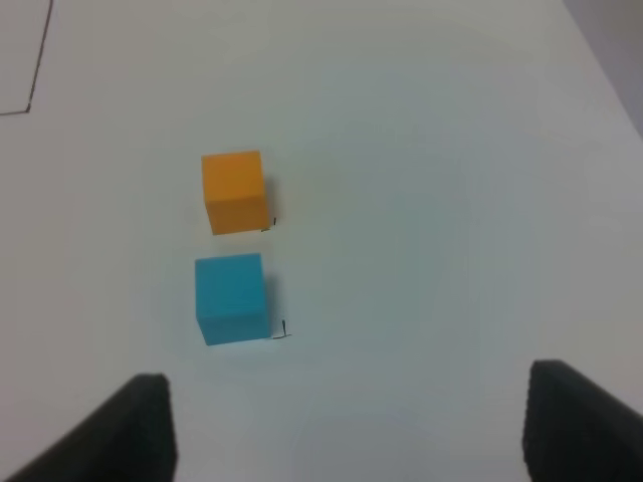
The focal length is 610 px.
[request] Planning a pinch grasp on the blue cube at pixel [231, 290]: how wide is it? Answer in centimeters. Spell it out.
[reply] Four centimetres.
[request] width of the orange matte cube at pixel [233, 176]? Answer in centimeters. Spell it out.
[reply] Four centimetres.
